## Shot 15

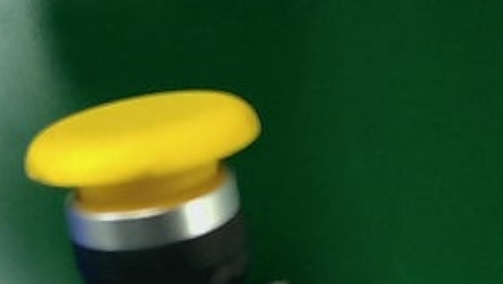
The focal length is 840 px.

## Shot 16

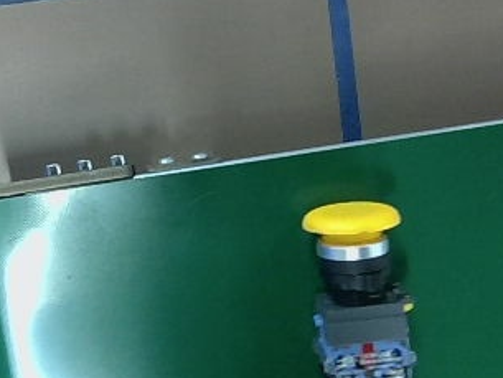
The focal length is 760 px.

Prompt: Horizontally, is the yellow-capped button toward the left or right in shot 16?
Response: Right.

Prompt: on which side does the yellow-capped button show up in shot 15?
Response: Left.

